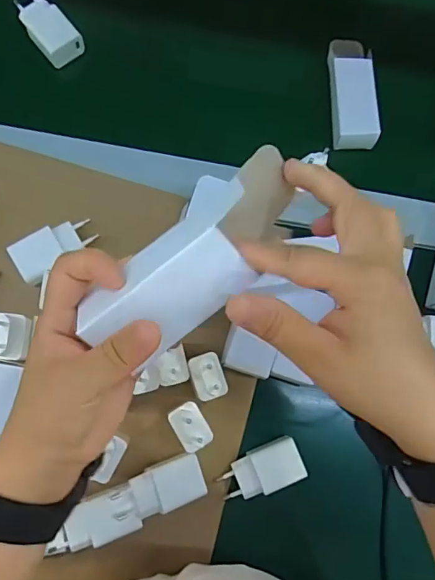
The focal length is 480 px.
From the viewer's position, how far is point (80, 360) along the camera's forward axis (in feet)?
0.78

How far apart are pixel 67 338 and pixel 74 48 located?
0.40 m

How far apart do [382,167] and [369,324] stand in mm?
411

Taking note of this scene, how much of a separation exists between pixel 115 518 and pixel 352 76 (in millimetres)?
498

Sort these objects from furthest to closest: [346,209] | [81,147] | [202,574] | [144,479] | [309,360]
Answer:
1. [81,147]
2. [144,479]
3. [202,574]
4. [346,209]
5. [309,360]

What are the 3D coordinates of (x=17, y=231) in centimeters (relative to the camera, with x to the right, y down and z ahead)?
(-20.0, -5.8, 48.4)

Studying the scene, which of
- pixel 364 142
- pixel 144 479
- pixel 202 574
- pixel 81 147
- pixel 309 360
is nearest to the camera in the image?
pixel 309 360

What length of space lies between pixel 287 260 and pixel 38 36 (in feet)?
1.39

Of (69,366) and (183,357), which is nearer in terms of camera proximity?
(69,366)

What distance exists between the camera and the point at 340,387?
0.703 ft

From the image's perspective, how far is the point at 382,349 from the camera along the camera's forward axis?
207 mm

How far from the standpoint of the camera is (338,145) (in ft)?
1.75

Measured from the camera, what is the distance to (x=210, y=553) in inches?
17.26

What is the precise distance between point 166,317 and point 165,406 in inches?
9.16

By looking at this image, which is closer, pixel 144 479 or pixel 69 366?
pixel 69 366

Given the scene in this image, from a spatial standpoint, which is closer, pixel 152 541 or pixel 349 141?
pixel 152 541

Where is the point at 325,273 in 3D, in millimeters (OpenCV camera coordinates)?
(49, -7, 221)

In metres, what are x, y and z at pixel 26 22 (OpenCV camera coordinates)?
(-0.197, -0.274, 0.507)

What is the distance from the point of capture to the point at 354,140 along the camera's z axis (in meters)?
0.52

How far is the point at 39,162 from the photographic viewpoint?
53.7 cm

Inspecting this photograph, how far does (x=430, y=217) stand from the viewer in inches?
21.42

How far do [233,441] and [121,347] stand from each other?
0.26 metres

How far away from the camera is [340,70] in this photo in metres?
0.53
